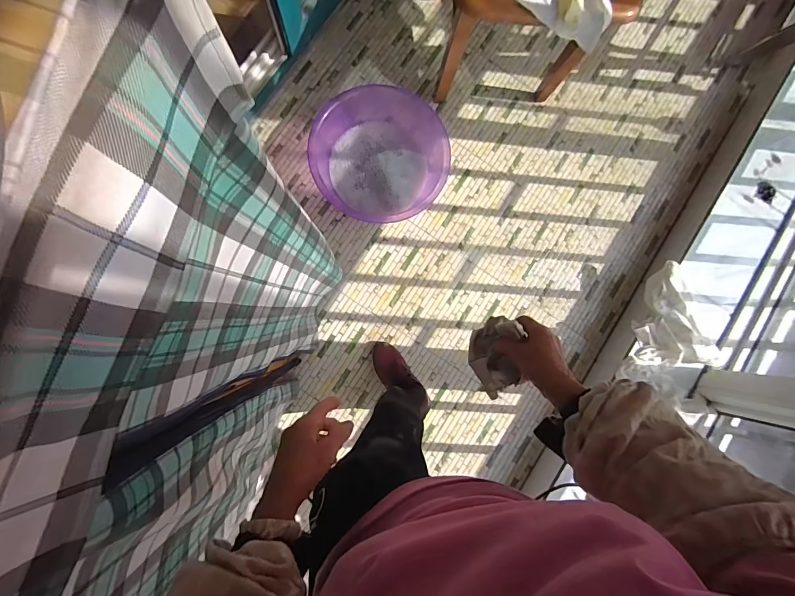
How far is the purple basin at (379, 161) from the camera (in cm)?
112.0
